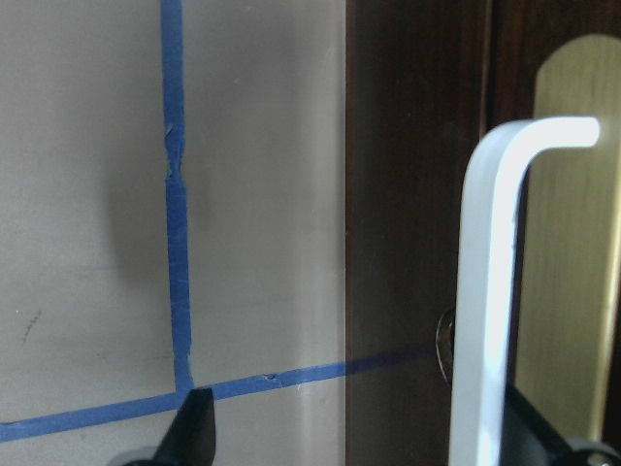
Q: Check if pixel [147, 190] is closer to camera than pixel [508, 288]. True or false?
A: False.
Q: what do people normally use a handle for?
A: gripping and pulling something
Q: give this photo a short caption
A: a curved white handle in front of dark brown wood, next to a pale grey surface marked with blue tape.
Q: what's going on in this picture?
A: it's a close-up from a gripper's camera of a dark wooden piece with a white handle and a brass-coloured plate, beside a grey surface with strips of blue tape, with black gripper parts at the bottom edge.
